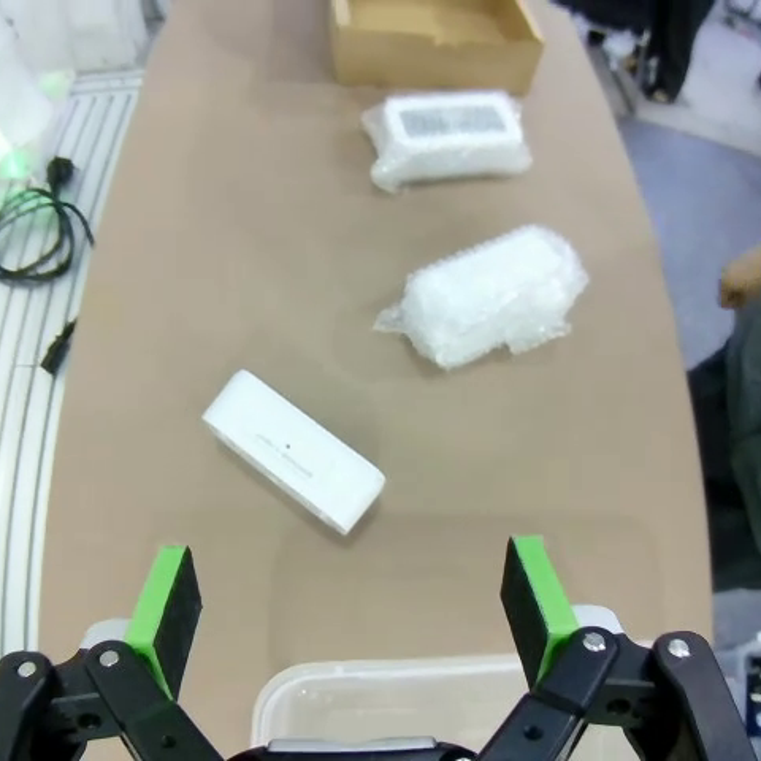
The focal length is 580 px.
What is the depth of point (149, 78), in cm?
61.2
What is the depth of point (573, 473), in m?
0.477
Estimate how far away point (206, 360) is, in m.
0.492
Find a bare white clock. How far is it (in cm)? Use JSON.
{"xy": [295, 449], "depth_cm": 39.6}
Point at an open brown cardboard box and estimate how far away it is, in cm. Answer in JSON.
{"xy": [436, 40], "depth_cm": 55.8}
